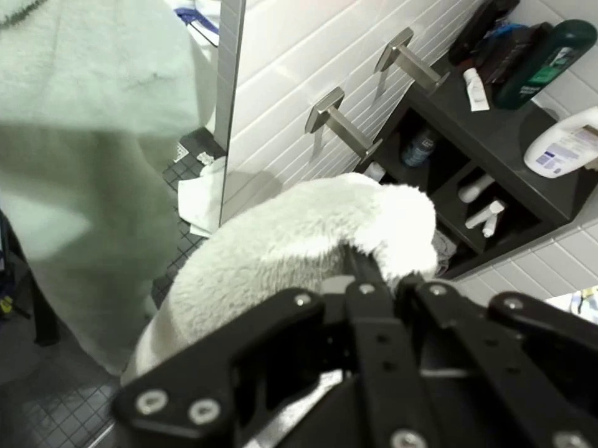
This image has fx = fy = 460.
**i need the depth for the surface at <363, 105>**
76 centimetres

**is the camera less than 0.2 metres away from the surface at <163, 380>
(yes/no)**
Yes

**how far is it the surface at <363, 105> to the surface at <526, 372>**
71 centimetres

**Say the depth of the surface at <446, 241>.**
134 centimetres

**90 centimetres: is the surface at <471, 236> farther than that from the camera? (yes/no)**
Yes

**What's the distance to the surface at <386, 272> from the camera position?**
15 centimetres

